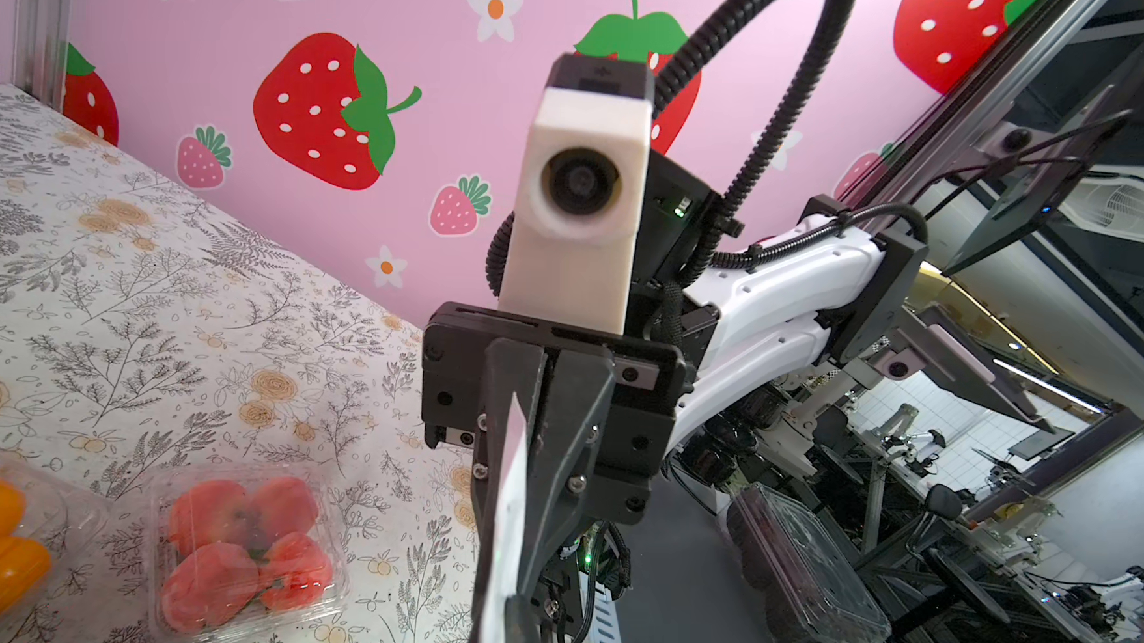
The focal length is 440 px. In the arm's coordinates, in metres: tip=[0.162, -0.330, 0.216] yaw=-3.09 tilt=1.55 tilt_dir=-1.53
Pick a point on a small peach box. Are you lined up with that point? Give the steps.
Small peach box: at (247, 552)
Where the gripper would land if it went straight down: below the picture
Offset right in the picture ≈ -0.075 m
Offset up in the picture ≈ 0.108 m
Picture right, in the arm's axes = (cos(yaw), sin(yaw)) = (cos(-3.09), sin(-3.09)) = (-0.999, -0.052)
Picture up, in the arm's axes = (-sin(yaw), cos(yaw)) = (0.052, -0.999)
Move = offset right × picture right + offset up × picture up = -0.075 × (-0.999, -0.052) + 0.108 × (0.052, -0.999) = (0.081, -0.104) m
Goal = tip + move = (0.162, -0.330) + (0.081, -0.104) = (0.243, -0.434) m
Length of the move = √(0.081² + (-0.104)²) = 0.132 m
Lined up (within 0.02 m)? 0.132 ≥ 0.02, so no
